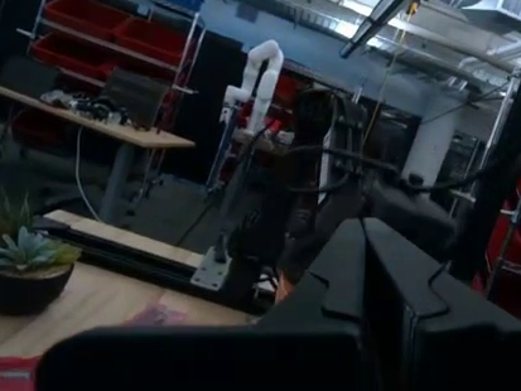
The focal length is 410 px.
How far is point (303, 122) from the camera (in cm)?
53.2
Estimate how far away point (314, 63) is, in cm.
478.4
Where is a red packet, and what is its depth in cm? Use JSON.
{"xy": [0, 373], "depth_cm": 39.9}
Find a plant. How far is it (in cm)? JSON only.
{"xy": [30, 252], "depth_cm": 47.0}
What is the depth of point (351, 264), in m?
0.077
